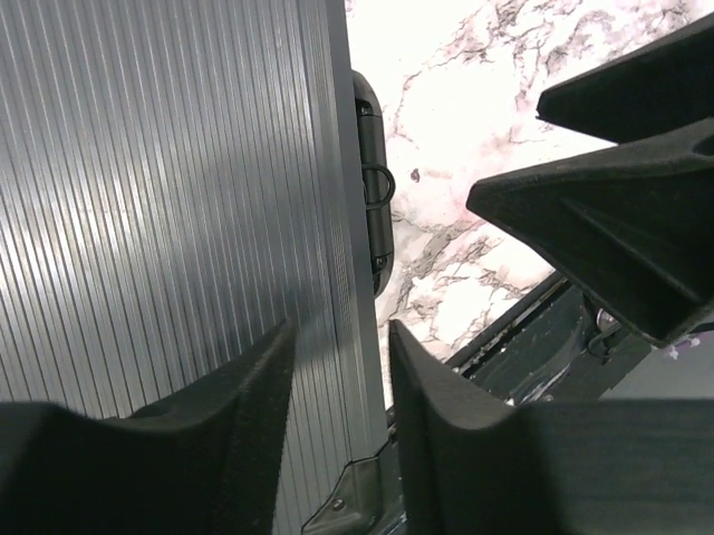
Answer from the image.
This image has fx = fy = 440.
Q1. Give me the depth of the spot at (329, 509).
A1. 8.0 inches

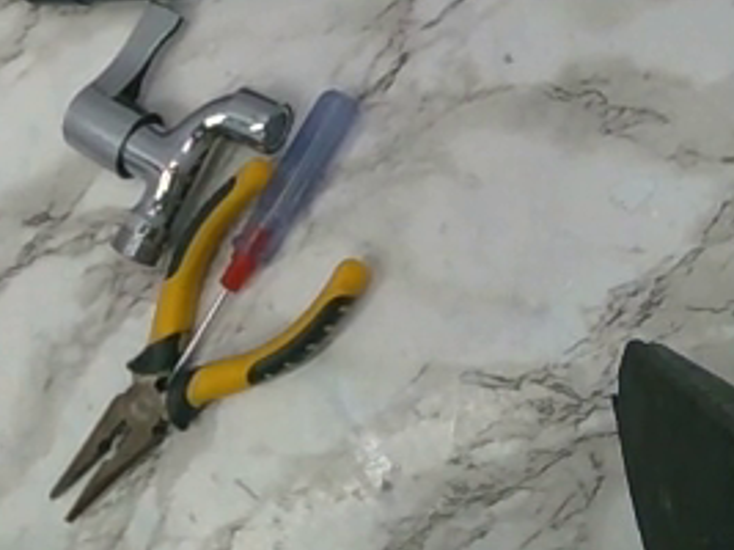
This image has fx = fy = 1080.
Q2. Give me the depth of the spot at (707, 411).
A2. 4.5 inches

